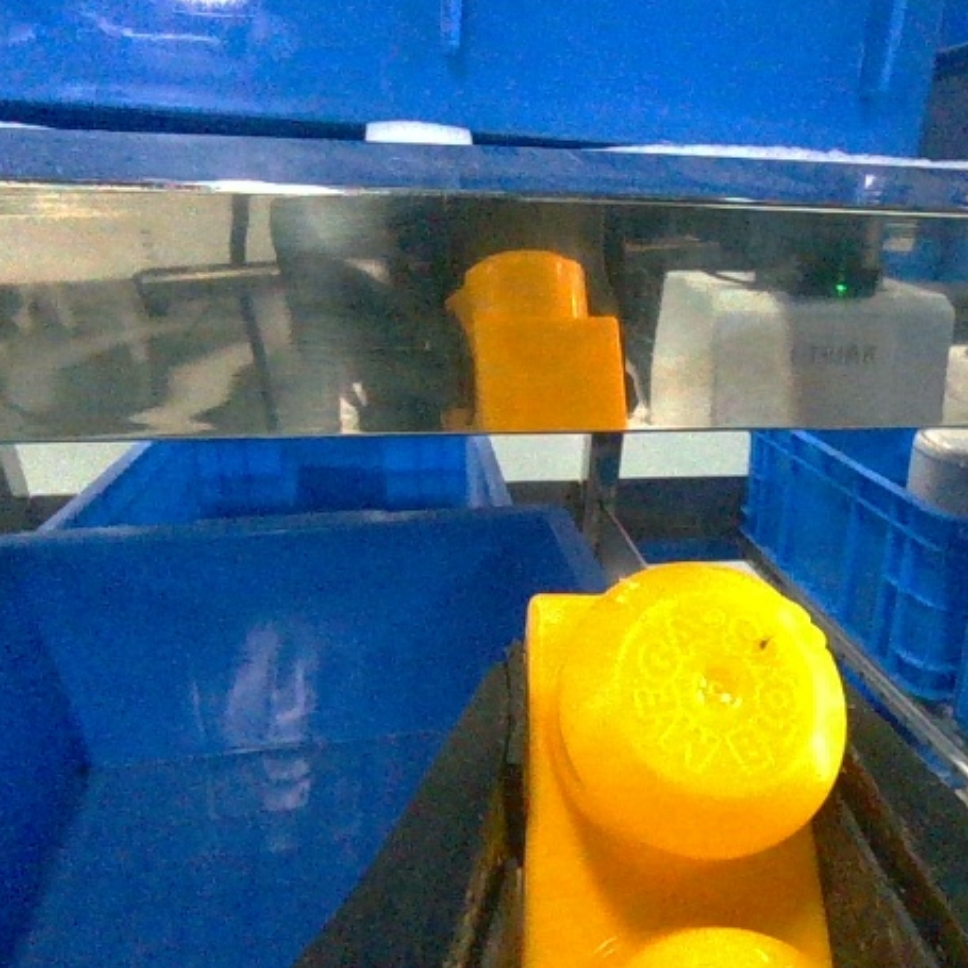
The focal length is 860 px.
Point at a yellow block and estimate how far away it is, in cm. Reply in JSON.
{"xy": [688, 703], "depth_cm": 7.1}
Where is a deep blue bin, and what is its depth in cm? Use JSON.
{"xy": [196, 479], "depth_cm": 93.2}
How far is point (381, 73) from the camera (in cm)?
18.0
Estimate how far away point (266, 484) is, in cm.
99.0
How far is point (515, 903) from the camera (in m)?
0.07
